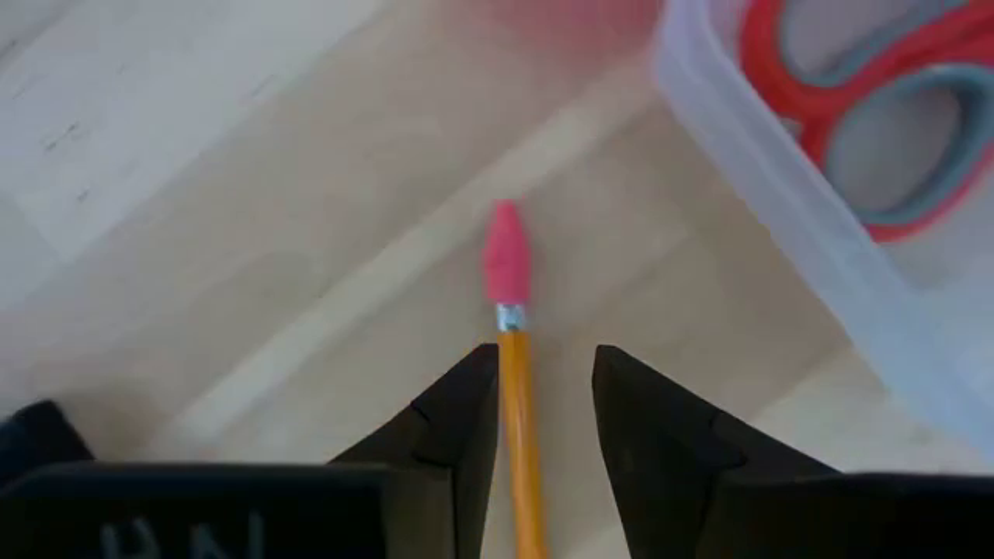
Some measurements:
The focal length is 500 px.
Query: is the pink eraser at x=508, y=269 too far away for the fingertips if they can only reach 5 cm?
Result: No
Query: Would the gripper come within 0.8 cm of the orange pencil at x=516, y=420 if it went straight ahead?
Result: No
